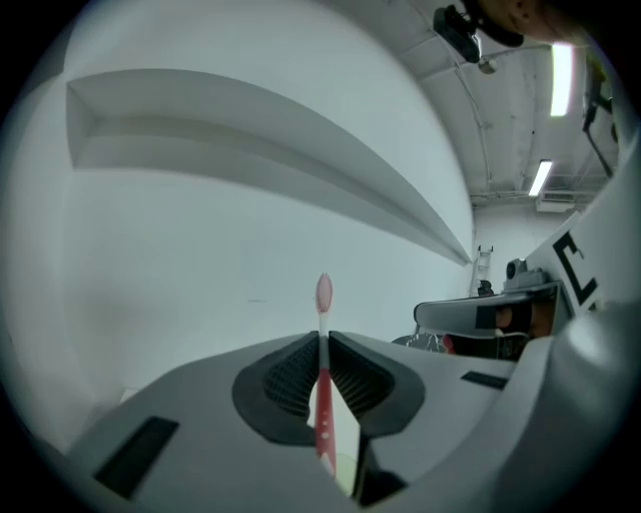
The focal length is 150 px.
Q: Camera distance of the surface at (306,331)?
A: 0.460 m
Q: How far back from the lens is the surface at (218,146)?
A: 0.274 m
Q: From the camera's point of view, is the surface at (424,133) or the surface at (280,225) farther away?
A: The surface at (424,133)
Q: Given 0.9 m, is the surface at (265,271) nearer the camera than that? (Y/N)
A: Y
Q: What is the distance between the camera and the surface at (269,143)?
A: 0.342 m
